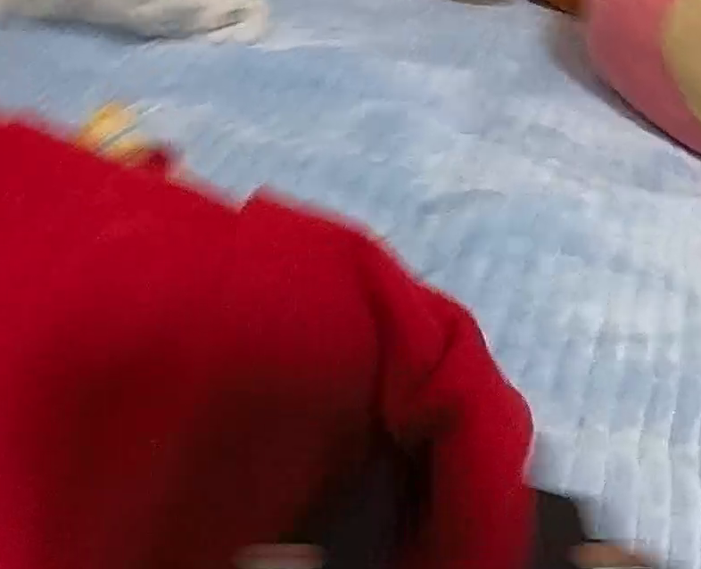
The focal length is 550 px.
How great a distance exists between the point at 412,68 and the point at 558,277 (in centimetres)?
23.2

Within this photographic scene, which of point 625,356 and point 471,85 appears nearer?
point 625,356

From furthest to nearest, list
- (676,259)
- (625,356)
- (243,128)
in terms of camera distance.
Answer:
(243,128) > (676,259) > (625,356)

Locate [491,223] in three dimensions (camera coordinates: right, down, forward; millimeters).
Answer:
(83, -37, 315)

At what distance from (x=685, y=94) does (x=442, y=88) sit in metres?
0.193

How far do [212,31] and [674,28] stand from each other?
0.379 metres

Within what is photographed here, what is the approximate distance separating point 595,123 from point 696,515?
31.2 cm

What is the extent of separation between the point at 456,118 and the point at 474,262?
0.143 meters

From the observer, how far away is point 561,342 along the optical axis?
0.865 ft

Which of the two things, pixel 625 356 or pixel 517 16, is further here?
pixel 517 16

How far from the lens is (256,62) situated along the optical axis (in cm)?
41.8

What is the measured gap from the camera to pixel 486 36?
0.470 meters

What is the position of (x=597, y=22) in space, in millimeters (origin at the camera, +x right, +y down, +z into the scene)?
(197, -225, 388)

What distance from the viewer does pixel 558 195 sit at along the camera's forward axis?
0.332 meters

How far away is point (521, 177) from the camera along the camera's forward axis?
343mm

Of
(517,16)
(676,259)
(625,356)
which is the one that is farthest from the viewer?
(517,16)

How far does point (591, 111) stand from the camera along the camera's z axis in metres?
0.404

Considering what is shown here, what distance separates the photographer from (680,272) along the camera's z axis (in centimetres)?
29.7

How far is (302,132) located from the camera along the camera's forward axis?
0.365 m

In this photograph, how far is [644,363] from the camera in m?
0.256

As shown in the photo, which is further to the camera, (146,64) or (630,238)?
(146,64)

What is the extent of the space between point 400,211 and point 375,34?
227 millimetres

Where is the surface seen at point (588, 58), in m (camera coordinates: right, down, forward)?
(0.221, -0.224, 0.462)
